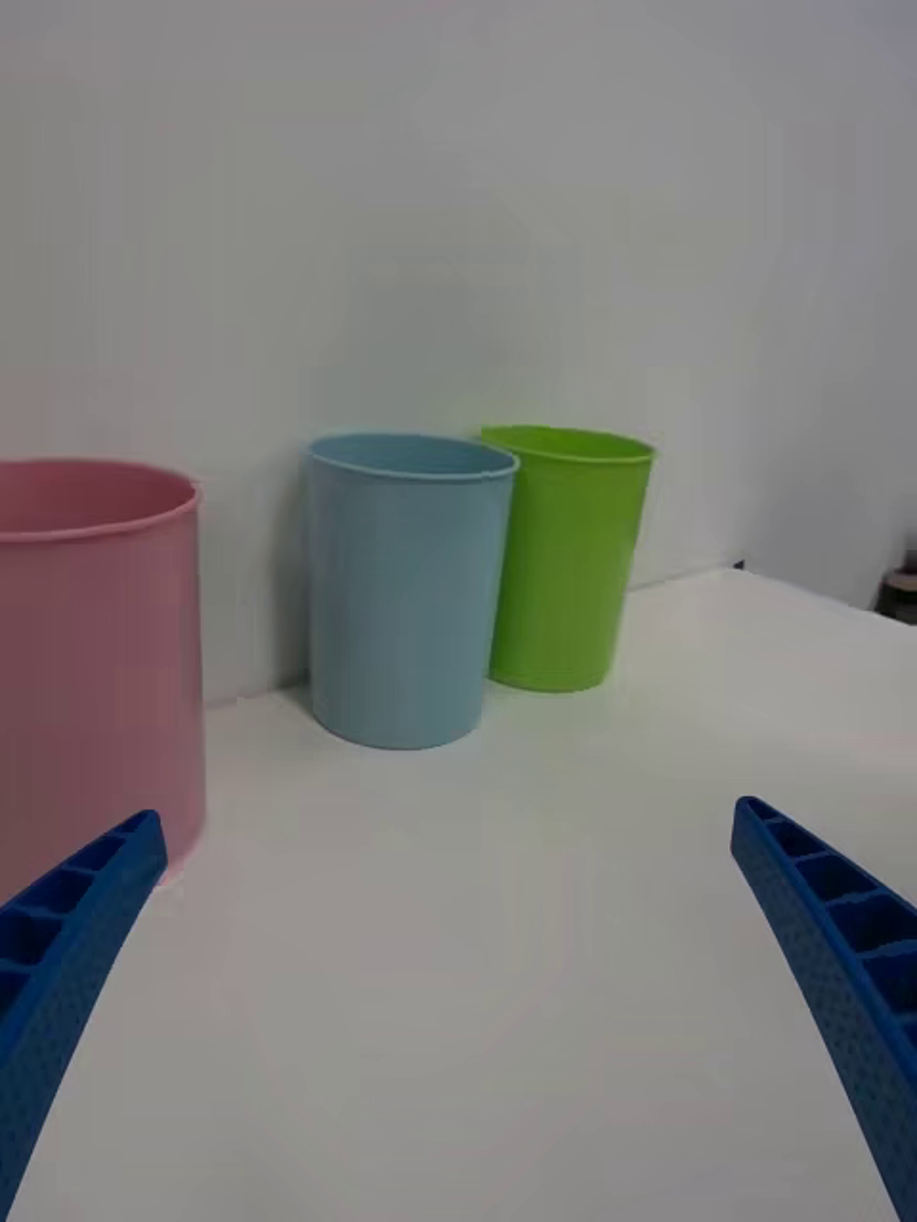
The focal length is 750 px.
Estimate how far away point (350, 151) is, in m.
0.538
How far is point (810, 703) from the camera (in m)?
0.716
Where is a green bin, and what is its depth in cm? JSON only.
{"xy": [564, 554], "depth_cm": 64.8}
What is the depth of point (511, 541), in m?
0.656
